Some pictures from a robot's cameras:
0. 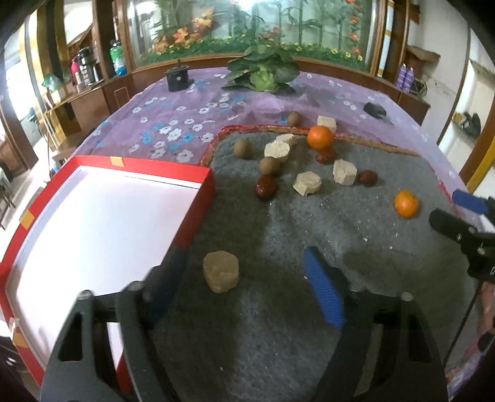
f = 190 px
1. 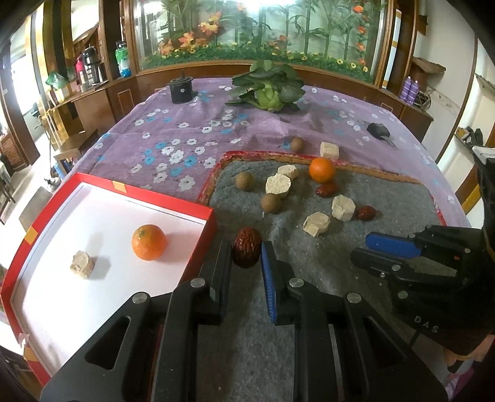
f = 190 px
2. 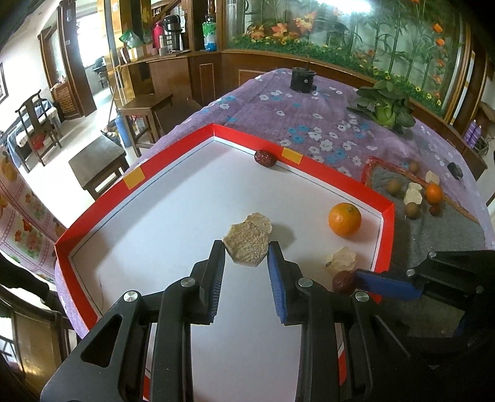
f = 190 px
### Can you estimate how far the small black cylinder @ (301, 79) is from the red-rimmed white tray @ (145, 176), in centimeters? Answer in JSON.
{"result_cm": 44.5}

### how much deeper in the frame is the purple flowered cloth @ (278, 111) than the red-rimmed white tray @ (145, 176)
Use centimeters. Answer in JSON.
{"result_cm": 14.4}

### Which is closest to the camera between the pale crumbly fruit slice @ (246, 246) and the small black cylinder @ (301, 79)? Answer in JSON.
{"result": "pale crumbly fruit slice"}

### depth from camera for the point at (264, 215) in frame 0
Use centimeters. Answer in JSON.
{"result_cm": 17.1}

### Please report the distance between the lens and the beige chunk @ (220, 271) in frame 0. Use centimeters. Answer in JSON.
{"result_cm": 12.2}

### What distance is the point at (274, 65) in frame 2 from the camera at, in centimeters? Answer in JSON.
{"result_cm": 106.3}

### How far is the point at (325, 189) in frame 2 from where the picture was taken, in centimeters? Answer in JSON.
{"result_cm": 21.4}

